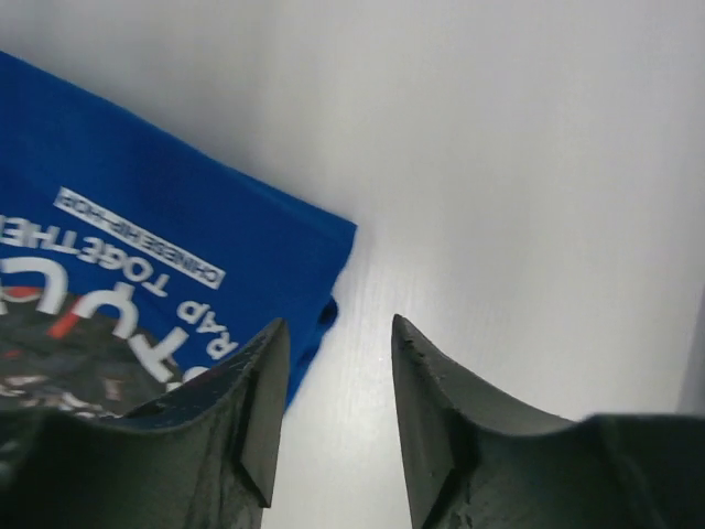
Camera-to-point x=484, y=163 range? Around 0.278 metres.
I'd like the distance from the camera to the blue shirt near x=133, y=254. Around 0.234 metres.
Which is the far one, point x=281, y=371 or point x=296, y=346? Point x=296, y=346.
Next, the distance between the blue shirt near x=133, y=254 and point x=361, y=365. Around 0.151 metres.
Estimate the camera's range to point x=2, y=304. Around 0.221 metres.
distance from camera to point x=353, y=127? Around 0.264 metres.
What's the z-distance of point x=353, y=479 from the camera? Around 0.287 metres.
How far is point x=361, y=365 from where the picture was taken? Around 0.279 metres.
